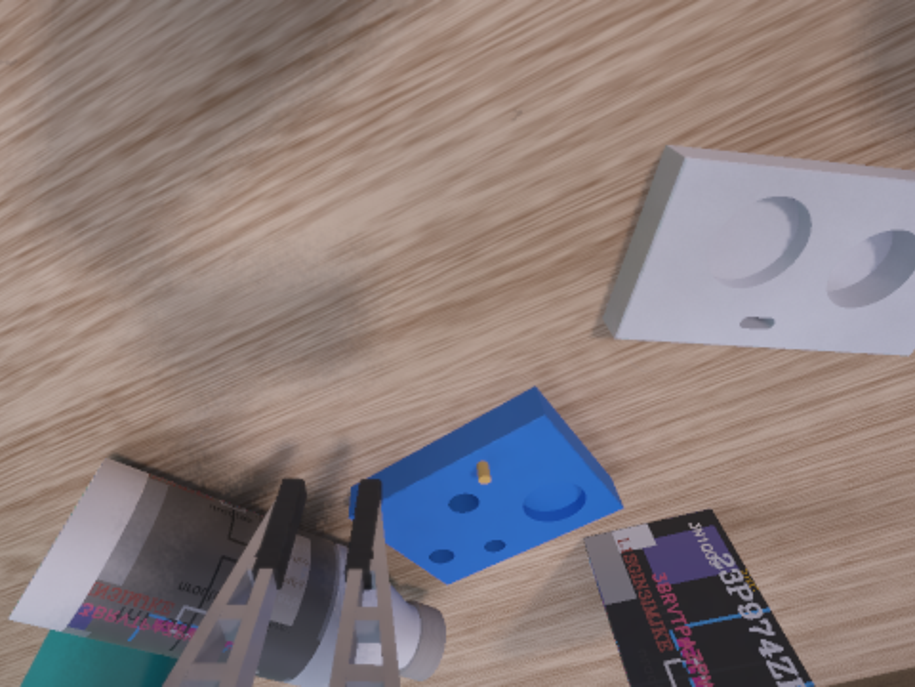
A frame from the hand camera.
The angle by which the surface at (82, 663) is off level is 90 deg.
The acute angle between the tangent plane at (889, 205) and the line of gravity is 90 deg.
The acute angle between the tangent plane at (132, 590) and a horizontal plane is 40 deg.
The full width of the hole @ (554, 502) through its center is 1.0 inches.
